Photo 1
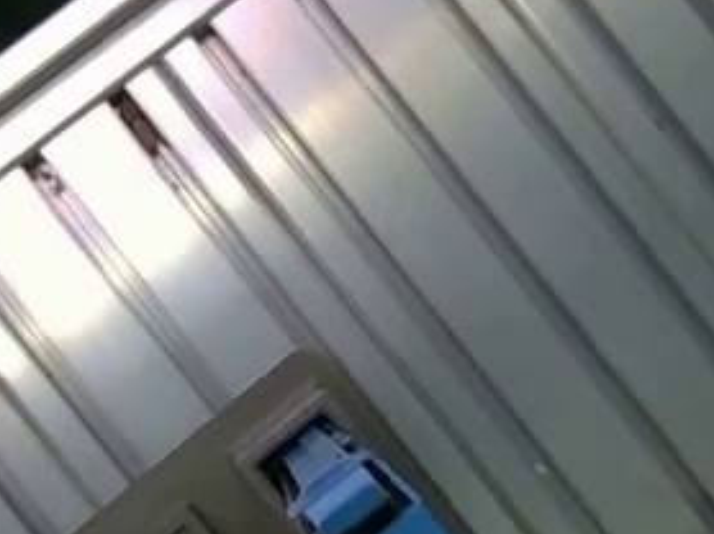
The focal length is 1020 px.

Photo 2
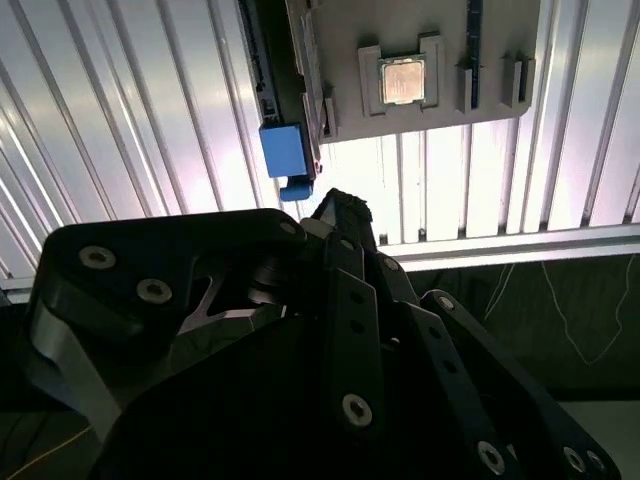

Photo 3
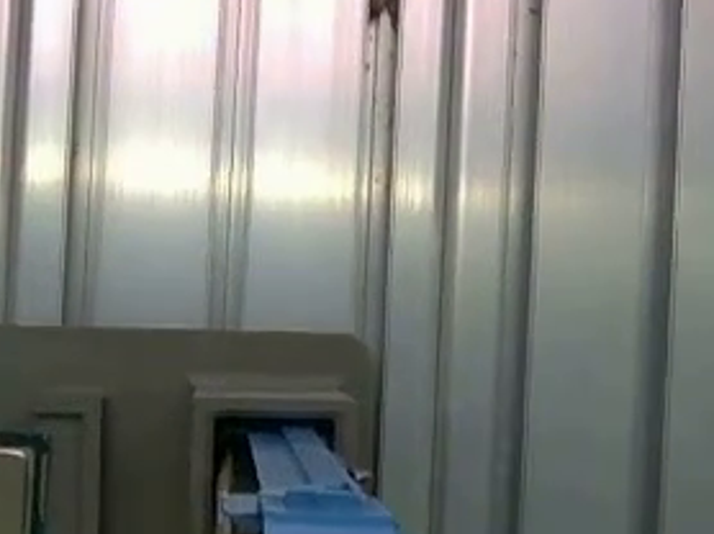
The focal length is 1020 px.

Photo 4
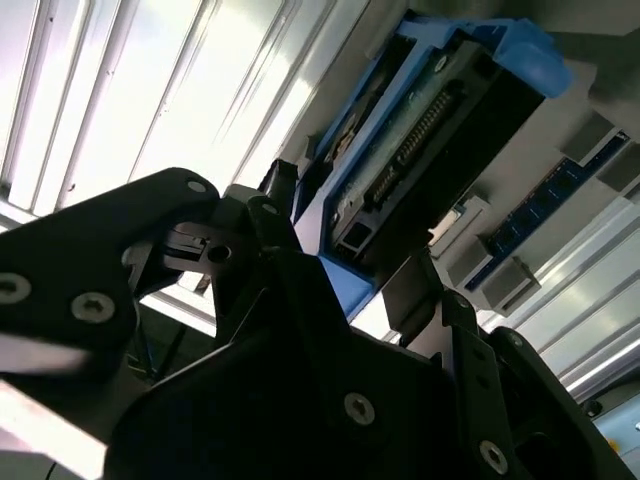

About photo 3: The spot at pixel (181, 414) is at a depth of 0.265 meters.
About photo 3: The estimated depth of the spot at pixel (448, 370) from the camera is 0.286 meters.
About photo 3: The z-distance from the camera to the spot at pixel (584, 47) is 0.296 meters.
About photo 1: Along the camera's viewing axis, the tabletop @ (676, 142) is 0.406 meters out.
